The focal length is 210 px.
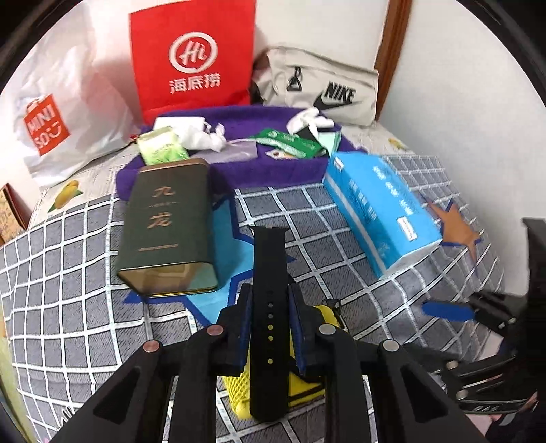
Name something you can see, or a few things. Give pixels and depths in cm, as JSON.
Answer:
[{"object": "black perforated rubber watch strap", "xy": [268, 307], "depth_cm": 10.8}]

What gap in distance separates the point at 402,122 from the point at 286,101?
47.4 centimetres

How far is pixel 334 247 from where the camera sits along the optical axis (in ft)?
0.746

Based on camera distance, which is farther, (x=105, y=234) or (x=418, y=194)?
(x=418, y=194)

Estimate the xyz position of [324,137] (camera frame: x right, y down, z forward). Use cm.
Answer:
(9.3, -16.8, 31.8)

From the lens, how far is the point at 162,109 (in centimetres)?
31.7

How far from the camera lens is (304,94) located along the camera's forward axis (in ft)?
1.204

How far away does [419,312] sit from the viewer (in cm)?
18.6

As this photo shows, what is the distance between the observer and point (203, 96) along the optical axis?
0.326m

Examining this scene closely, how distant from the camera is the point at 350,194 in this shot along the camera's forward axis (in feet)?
0.747

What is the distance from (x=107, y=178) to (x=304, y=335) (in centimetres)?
35.8

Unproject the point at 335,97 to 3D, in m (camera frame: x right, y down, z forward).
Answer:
(0.151, -0.315, 0.381)

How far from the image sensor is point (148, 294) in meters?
0.167

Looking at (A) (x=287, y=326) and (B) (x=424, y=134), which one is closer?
(A) (x=287, y=326)

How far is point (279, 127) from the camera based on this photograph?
36.6cm

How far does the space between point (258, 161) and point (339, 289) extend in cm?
17.1

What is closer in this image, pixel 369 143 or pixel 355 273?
pixel 355 273

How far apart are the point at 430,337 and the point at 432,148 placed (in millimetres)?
610
